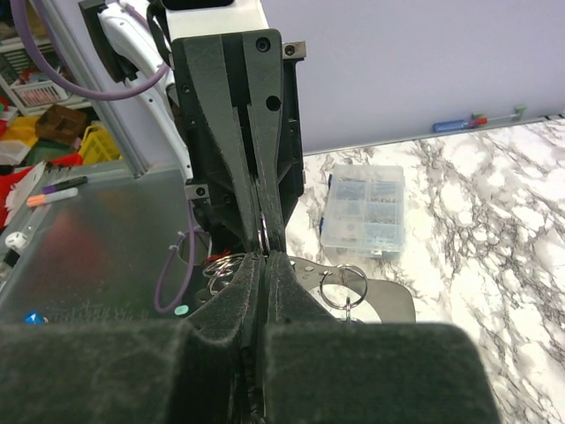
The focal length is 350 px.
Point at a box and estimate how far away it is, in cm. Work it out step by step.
Position in the image: (366, 210)
Edge pixels: (324, 209), (404, 211)
Size in the image = √((404 − 324)² + (211 − 209)²) = 80 px
Physical size ≈ 13.8 cm
Distance = focal length × physical size / size in the image = 350 × 13.8 / 80 = 60.4 cm
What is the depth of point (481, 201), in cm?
63.6
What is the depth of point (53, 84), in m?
2.080
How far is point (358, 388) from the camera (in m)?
0.029
